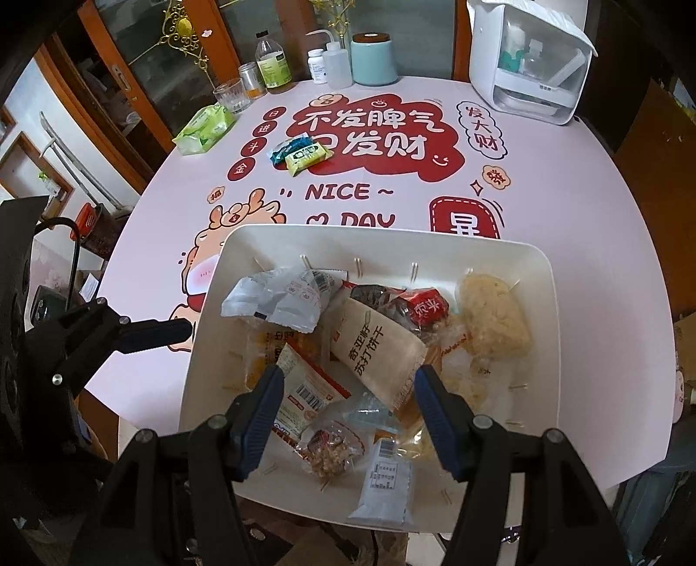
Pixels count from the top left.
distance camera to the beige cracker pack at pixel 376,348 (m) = 0.213
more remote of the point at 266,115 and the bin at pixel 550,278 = point at 266,115
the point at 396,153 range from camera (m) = 0.374
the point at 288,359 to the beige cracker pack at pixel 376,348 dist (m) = 0.074
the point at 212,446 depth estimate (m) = 0.062
